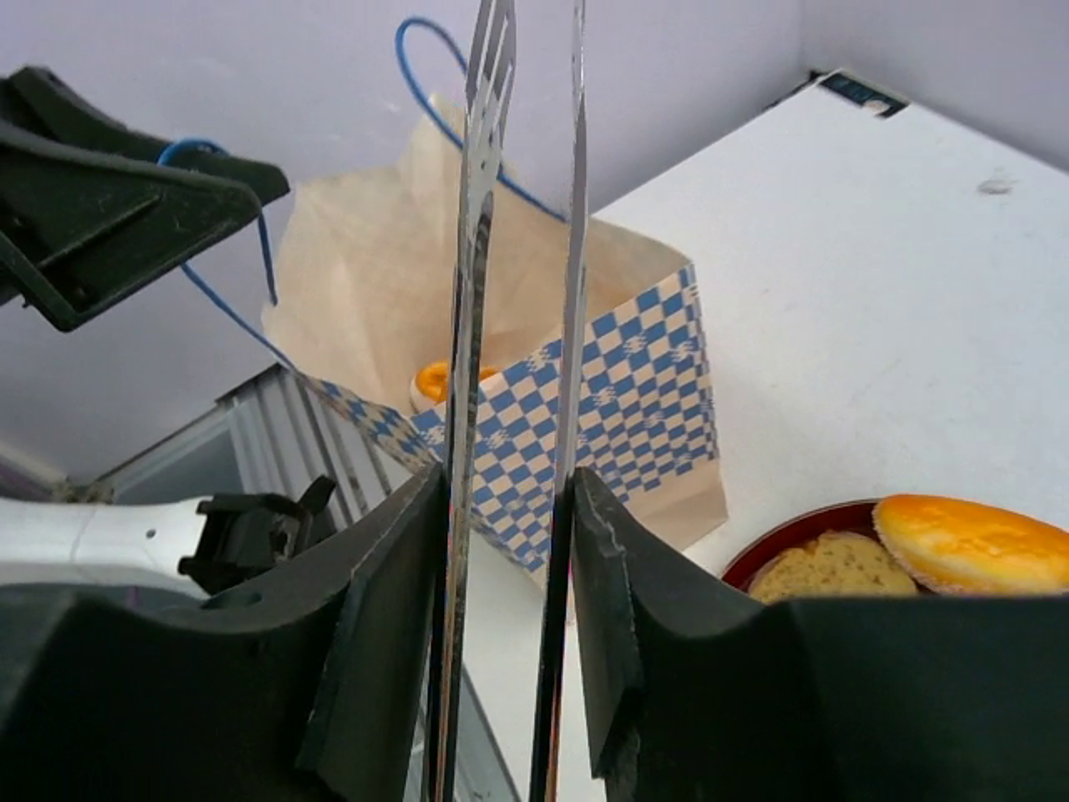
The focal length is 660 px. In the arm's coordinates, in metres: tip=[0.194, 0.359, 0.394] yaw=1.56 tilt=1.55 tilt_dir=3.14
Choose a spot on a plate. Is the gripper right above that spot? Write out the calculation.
Plate: at (785, 542)
Spot straight below the gripper: (507, 483)
Error right in the picture: about 0.092 m
Error up in the picture: about 0.139 m (measured parallel to the ground, though from here the point appears below the landing spot)
Picture right, in the arm's axes = (cos(yaw), sin(yaw)) = (cos(1.56), sin(1.56)) = (0.011, 1.000)
Picture up, in the arm's axes = (-sin(yaw), cos(yaw)) = (-1.000, 0.011)
Move = error right * picture right + error up * picture up = 0.092 * (0.011, 1.000) + 0.139 * (-1.000, 0.011) = (-0.138, 0.094) m
Target = tip + move = (0.194, 0.359) + (-0.138, 0.094) = (0.056, 0.453) m
Distance to move = sqrt((-0.138)^2 + 0.094^2) = 0.167 m
Lined up (within 0.02 m)? 0.167 >= 0.02, so no
